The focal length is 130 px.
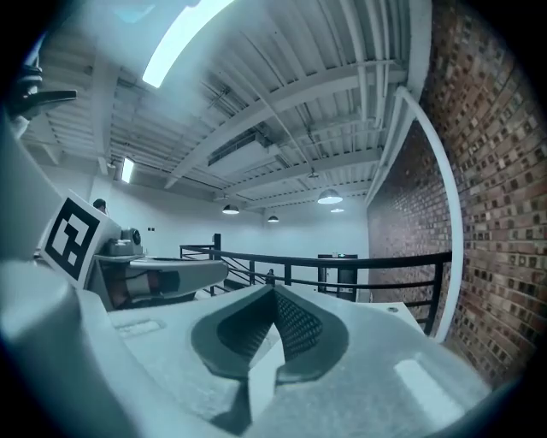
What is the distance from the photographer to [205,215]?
4.60 m

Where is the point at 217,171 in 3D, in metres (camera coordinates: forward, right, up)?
(2.718, -1.285, 1.098)

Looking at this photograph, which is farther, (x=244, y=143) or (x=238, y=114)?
(x=244, y=143)

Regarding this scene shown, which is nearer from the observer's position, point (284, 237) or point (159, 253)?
point (159, 253)

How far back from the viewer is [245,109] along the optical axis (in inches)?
58.15

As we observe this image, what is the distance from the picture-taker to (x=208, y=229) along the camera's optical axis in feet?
15.24

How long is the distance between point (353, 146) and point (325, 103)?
49.98 inches

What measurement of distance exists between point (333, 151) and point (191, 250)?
3728 mm

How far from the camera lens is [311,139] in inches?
72.63

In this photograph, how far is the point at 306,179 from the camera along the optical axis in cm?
404.4

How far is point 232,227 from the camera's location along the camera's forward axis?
5.60 m

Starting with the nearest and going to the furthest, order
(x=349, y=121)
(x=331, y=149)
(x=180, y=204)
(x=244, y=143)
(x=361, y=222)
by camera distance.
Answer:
1. (x=349, y=121)
2. (x=244, y=143)
3. (x=331, y=149)
4. (x=180, y=204)
5. (x=361, y=222)

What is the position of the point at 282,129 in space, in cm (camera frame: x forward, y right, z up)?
(196.6, 14.9, 155.2)

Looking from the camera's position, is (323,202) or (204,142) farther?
(323,202)

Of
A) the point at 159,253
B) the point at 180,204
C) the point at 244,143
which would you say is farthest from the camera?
the point at 180,204

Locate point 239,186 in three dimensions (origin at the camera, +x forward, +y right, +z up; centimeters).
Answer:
(407.9, -111.4, 106.7)

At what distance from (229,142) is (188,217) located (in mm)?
3175

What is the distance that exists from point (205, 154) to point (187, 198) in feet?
8.83

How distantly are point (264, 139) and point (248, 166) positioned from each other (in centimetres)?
78.6

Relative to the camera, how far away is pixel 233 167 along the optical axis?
258.3 cm

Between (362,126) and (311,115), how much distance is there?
3.109 feet

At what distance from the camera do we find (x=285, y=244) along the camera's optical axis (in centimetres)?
682.0

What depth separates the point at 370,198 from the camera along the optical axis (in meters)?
4.01
